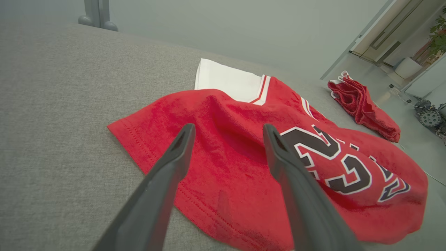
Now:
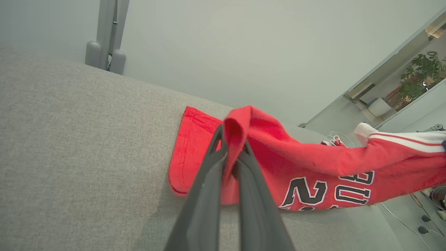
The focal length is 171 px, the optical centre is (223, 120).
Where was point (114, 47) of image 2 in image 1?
[104, 19]
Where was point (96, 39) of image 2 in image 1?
[85, 13]
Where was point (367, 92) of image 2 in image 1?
[392, 53]
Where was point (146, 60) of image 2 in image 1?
[137, 29]
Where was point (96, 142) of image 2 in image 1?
[64, 65]
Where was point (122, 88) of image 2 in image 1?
[98, 32]
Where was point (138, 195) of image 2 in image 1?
[102, 104]
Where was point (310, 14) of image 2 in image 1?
out of view
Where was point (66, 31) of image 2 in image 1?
[57, 9]
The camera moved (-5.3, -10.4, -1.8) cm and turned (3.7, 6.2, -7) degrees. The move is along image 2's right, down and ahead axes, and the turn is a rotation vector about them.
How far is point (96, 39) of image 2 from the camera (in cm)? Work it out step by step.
Match in image 1: (85, 13)
Lens distortion: too large to triangulate
Estimated depth ≈ 47.9 cm
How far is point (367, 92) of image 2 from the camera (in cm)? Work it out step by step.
Match in image 1: (392, 53)
Lens distortion: too large to triangulate
Estimated depth ≈ 334.4 cm
